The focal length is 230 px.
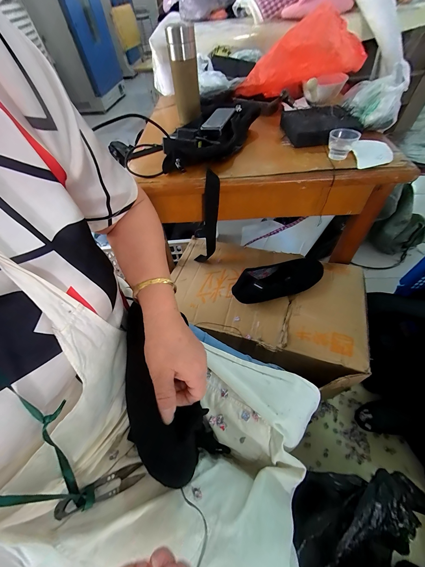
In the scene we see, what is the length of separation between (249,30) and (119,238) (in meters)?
0.956

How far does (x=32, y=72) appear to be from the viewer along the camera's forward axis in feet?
0.550

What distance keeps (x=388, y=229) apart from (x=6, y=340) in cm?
130.9

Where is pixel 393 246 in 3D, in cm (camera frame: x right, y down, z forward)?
(82.5, -16.8, 102.9)

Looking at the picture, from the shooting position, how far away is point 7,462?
0.181 metres

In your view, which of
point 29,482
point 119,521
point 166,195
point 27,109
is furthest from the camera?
point 166,195

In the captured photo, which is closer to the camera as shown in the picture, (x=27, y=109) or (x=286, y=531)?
(x=27, y=109)

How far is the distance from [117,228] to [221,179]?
0.264 m

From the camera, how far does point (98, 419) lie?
0.890 ft

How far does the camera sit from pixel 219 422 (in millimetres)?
350

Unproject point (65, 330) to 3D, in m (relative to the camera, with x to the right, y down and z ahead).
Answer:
(-0.124, 0.039, 0.190)

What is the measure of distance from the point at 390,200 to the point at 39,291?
1.253 metres

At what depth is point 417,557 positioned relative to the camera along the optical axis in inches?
20.78

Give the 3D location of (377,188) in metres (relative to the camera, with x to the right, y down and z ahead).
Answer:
(0.370, -0.213, 0.506)

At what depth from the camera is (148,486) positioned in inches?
11.73

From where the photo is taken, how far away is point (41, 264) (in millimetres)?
173

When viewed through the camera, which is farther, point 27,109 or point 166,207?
point 166,207

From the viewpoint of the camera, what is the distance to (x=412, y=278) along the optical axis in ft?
2.523

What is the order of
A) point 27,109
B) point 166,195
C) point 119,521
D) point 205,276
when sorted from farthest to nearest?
point 205,276
point 166,195
point 119,521
point 27,109

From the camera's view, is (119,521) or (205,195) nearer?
(119,521)

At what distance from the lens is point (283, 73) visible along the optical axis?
0.677m

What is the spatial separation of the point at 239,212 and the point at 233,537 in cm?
54.3

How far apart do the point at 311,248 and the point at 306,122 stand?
534 millimetres
